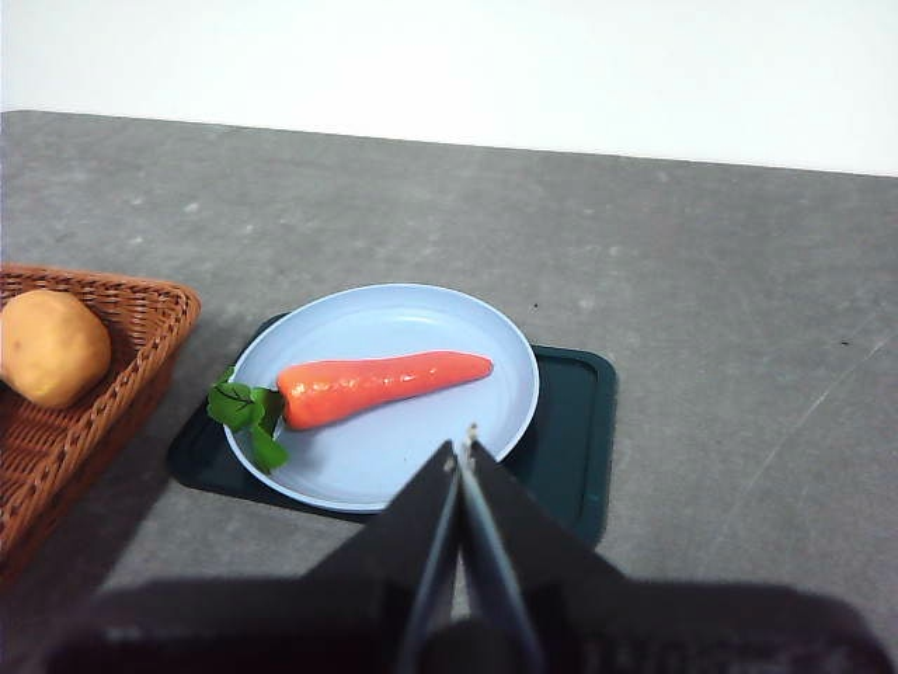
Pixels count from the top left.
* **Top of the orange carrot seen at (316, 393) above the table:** 1.9 in
